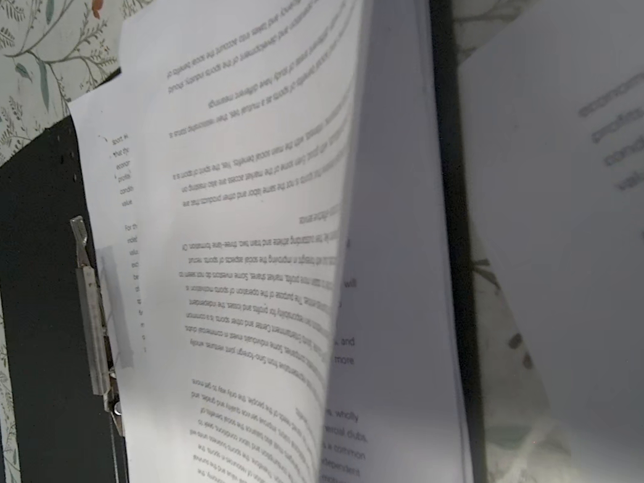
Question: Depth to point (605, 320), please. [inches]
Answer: ~4.0in.

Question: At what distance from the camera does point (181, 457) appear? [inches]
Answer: ~8.4in.

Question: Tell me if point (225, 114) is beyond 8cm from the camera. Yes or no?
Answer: Yes.

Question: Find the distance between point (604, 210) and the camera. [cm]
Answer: ~10.3cm.

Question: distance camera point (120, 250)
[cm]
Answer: ~23.5cm.

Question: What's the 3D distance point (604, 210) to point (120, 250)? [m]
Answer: ~0.226m.

